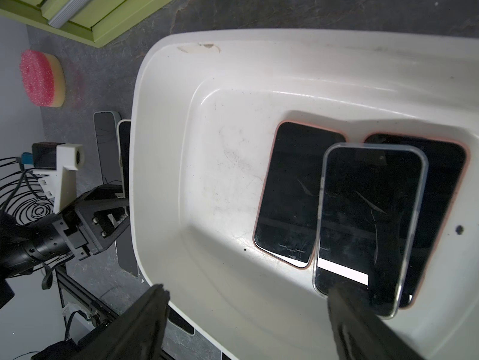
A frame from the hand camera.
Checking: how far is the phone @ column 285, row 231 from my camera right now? 23.2 cm.
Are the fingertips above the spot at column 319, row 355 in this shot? Yes.
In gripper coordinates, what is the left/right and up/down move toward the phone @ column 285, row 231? Right 4.1 cm / down 6.6 cm.
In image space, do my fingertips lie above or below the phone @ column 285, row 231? Below.
